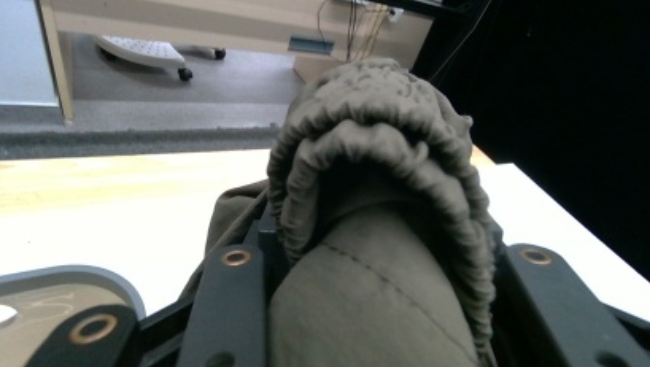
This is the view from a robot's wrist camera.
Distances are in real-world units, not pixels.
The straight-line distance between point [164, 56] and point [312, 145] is 1772 mm.
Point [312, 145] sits 70 mm from the camera.
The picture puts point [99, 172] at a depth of 362 mm.
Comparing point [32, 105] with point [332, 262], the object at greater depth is point [32, 105].
